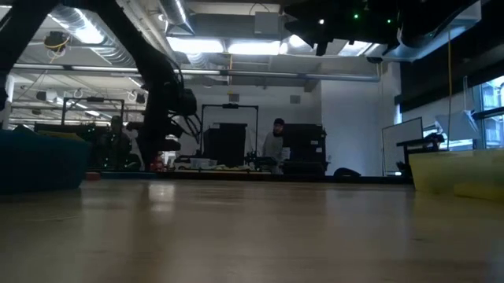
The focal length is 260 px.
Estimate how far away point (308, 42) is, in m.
0.553
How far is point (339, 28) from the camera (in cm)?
48.8
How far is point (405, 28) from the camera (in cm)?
45.6
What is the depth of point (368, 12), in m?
0.478
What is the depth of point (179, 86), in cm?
66.6
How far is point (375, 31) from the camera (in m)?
0.476
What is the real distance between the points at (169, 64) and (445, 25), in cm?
58.3
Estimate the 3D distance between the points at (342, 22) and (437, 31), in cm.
16.2
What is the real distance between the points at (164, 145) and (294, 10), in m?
0.405
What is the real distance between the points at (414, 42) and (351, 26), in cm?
11.7
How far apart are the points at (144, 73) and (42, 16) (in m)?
0.219
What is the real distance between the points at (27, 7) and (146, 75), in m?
0.247
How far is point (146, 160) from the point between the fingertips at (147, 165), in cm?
2.4
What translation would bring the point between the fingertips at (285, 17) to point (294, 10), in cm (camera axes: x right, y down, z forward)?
1.3, 0.5, -3.8
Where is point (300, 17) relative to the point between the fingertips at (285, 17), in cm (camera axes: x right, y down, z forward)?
2.3, 1.9, -3.8
